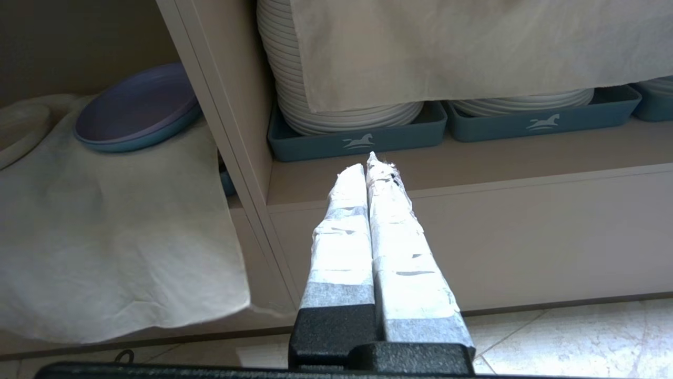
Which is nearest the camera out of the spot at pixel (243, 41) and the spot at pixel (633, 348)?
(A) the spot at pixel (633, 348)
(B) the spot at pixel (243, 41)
(B) the spot at pixel (243, 41)
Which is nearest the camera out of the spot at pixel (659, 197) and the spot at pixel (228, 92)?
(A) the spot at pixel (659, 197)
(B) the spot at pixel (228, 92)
(B) the spot at pixel (228, 92)
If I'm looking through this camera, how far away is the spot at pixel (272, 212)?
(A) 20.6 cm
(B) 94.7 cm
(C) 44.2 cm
(C) 44.2 cm
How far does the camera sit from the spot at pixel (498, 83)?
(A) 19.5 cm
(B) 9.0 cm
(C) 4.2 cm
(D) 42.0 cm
(D) 42.0 cm
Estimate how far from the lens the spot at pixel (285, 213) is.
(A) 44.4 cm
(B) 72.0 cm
(A) 44.4 cm
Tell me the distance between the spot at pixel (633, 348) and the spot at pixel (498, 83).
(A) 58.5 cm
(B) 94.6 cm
(A) 58.5 cm
